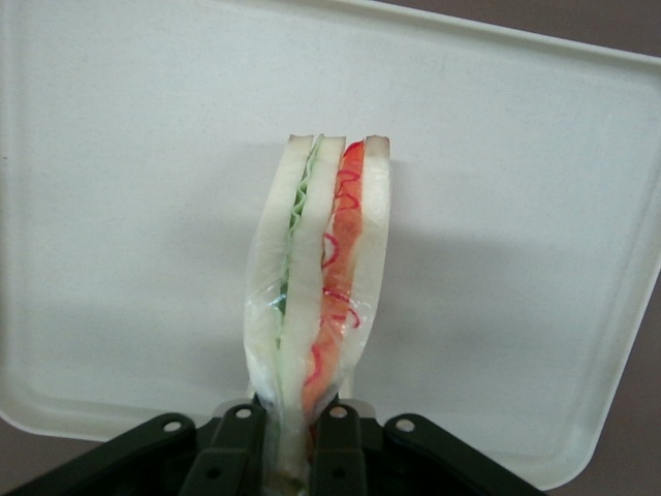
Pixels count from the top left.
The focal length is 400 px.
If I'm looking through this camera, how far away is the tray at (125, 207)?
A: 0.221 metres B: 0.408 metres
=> A
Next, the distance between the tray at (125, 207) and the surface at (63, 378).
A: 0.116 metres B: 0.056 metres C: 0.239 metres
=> A
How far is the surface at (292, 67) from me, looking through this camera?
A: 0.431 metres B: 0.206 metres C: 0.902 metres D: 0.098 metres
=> B
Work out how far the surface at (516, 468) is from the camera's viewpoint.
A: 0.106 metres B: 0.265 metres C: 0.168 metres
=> B
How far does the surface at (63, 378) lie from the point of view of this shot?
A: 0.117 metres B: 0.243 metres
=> B
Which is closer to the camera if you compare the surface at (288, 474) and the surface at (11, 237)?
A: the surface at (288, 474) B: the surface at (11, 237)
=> A
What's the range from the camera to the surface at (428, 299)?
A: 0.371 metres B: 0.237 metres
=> B
